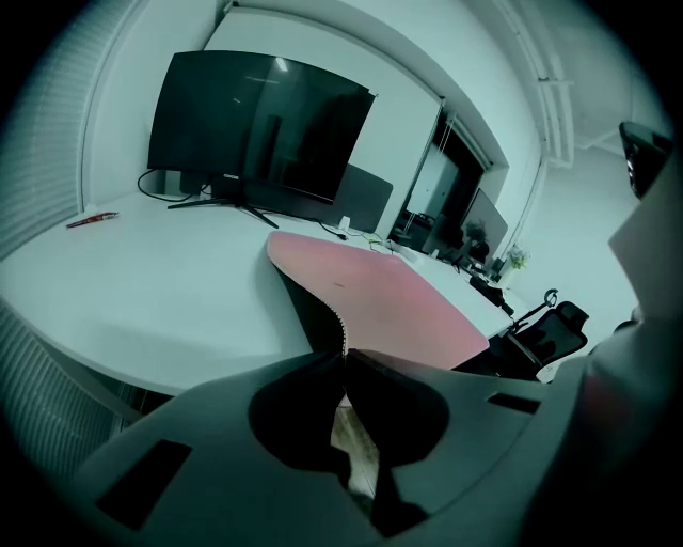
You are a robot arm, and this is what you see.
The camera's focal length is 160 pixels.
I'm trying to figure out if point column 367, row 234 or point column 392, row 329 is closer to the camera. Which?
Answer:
Point column 392, row 329
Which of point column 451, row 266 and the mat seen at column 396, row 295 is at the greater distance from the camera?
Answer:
Point column 451, row 266
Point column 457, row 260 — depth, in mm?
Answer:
1034 millimeters
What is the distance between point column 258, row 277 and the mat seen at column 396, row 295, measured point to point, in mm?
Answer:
266 millimeters
